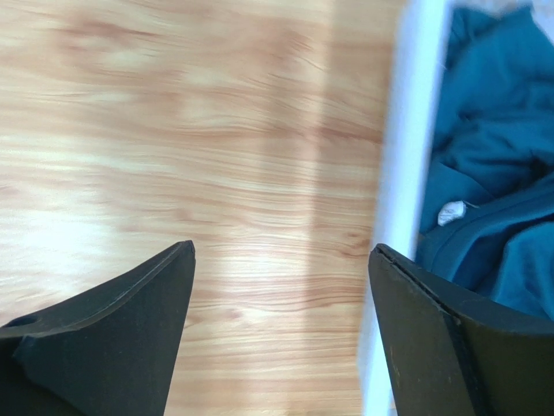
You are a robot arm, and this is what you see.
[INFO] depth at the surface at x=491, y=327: 0.064 m.
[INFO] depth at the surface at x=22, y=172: 0.240 m.
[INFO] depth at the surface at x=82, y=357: 0.069 m.
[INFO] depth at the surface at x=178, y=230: 0.262 m.
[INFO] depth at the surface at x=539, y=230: 0.216 m.
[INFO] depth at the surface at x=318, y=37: 0.254 m.
